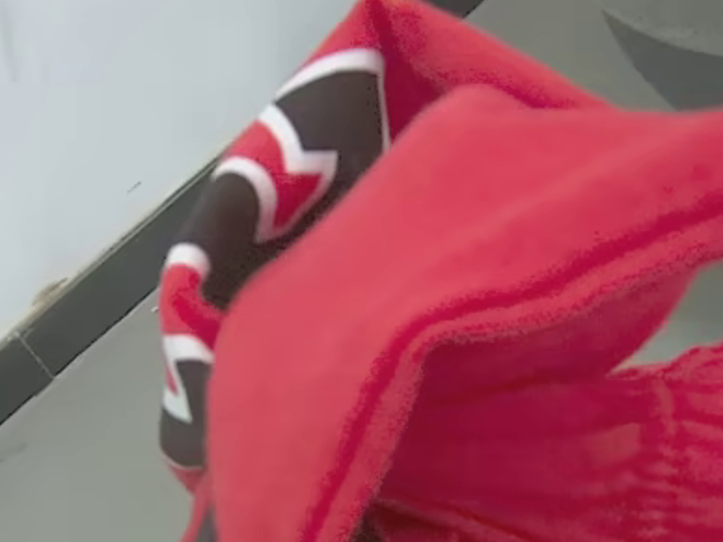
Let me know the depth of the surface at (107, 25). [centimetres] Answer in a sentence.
The z-distance from the camera to the surface at (107, 25) is 55.6 cm.
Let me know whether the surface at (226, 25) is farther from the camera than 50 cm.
yep
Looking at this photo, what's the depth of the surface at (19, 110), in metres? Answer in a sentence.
The camera is separated from the surface at (19, 110) by 0.536 m.
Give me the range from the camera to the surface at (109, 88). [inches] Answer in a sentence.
The z-distance from the camera to the surface at (109, 88) is 22.4 in.
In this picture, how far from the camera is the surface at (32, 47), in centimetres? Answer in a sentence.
Relative to the camera, the surface at (32, 47) sits at a depth of 53.0 cm.
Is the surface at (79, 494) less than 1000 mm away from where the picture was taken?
yep
